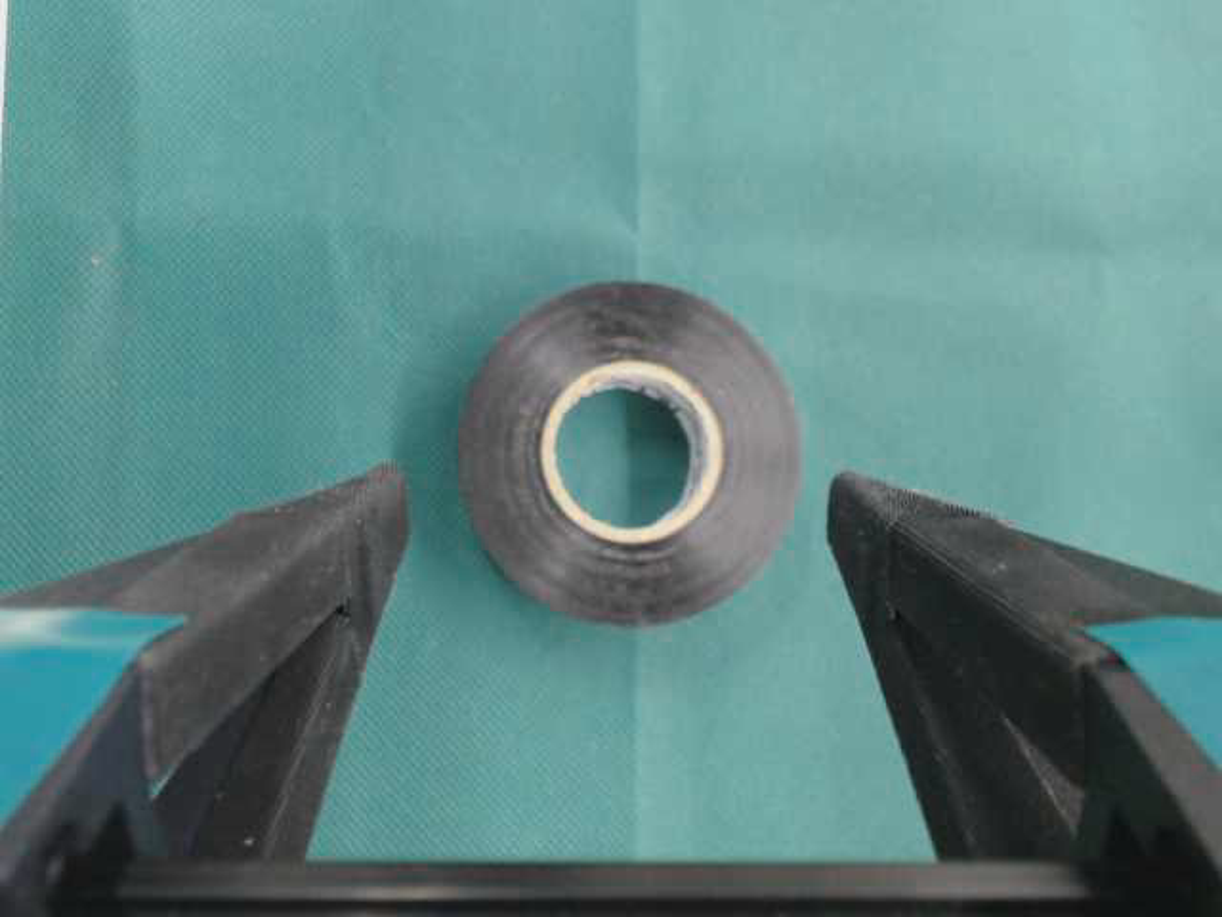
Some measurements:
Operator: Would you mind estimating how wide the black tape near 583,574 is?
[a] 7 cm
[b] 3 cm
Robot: a
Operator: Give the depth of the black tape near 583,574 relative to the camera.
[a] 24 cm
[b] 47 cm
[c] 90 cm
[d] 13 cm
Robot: a
